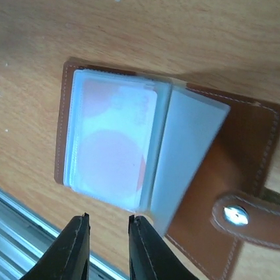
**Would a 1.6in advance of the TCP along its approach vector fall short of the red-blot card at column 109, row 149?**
Yes.

